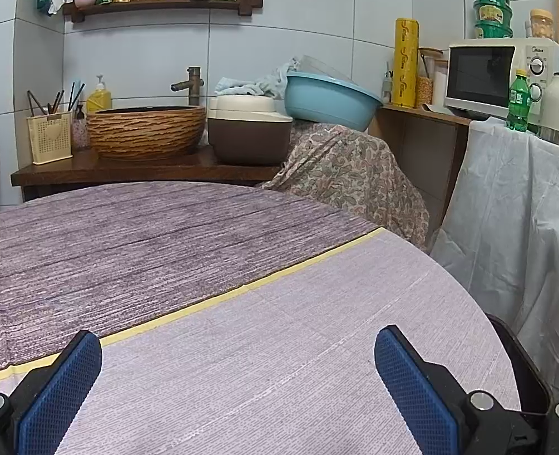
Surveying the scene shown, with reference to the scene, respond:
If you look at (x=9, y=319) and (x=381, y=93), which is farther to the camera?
(x=381, y=93)

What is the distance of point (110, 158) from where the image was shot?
3.022 feet

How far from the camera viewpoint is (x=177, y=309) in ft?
1.02

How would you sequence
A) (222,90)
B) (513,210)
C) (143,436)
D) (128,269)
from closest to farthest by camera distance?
(143,436) → (128,269) → (513,210) → (222,90)

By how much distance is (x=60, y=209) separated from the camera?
504mm

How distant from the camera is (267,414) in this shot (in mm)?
213

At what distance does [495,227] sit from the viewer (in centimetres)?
70.5

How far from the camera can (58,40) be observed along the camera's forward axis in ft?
3.12

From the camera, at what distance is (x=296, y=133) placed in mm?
1027

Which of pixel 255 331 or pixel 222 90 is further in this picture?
pixel 222 90

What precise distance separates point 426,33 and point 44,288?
1.54 m

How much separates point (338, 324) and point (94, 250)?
31.3cm

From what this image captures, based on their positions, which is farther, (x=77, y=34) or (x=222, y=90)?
(x=77, y=34)

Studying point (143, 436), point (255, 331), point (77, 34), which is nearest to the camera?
point (143, 436)

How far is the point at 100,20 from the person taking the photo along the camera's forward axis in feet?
3.34

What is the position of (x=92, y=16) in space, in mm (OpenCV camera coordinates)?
(-699, -834, 1000)

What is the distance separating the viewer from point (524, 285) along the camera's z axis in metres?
0.60

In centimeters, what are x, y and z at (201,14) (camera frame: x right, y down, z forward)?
(-27.6, -82.4, 110.9)

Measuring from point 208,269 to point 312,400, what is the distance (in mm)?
206

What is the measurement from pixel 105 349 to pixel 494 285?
0.81m

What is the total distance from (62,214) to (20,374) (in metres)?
0.36

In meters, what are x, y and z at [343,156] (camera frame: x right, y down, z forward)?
(0.185, -0.201, 0.955)

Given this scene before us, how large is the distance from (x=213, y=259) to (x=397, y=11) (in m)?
1.45
